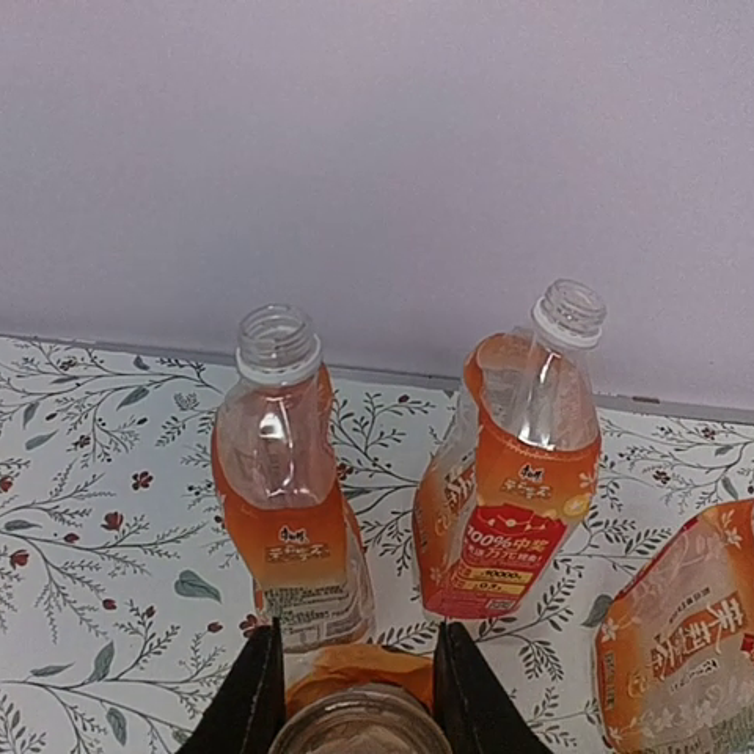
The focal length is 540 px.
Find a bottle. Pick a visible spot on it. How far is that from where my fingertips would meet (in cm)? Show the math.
Where the fingertips would meet: pixel (359, 648), depth ~ 9.3 cm
Bottle: pixel (289, 517), depth ~ 18.5 cm
Ahead = object depth - fingertip depth = 18.5 - 9.3 = 9.2 cm
Right of the fingertips ~ -2.4 cm
Down from the fingertips ~ -0.2 cm
Total distance = sqrt(ahead**2 + right**2 + down**2) = sqrt(9.2**2 + (-2.4)**2 + (-0.2)**2) = 9.5 cm
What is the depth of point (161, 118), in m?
0.359
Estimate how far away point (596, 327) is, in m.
0.203
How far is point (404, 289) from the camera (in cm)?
43.3
